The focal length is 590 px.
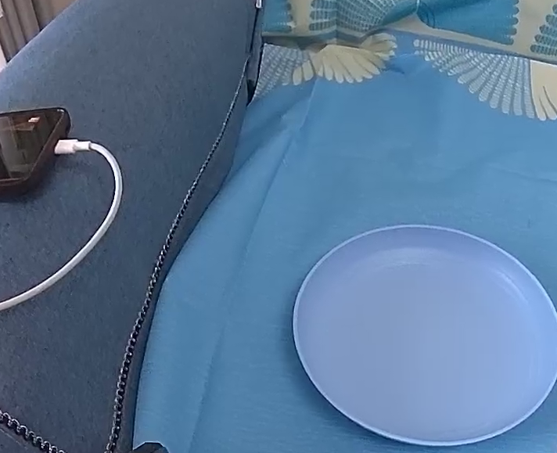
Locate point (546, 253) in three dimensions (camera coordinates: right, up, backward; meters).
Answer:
(0.229, -0.019, -0.463)

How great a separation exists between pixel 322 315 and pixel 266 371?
0.189ft

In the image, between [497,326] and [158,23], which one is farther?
[158,23]

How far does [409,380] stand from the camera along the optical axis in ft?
1.245

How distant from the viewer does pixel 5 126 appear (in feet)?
1.162

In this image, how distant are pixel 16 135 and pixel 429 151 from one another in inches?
15.15

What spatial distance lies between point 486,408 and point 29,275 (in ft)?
0.974

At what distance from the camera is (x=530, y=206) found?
50.4 cm

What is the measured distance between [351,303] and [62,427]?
22.7 cm

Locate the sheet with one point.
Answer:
(461,163)

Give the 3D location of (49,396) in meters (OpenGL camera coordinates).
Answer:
(-0.127, -0.087, -0.290)

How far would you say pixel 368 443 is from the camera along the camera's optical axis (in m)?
0.350

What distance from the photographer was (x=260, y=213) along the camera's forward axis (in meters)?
0.502

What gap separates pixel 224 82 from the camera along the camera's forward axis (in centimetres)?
57.5

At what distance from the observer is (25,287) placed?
29.7cm

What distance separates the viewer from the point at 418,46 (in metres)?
0.679

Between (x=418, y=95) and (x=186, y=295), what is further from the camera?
(x=418, y=95)

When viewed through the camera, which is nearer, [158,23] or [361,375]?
[361,375]
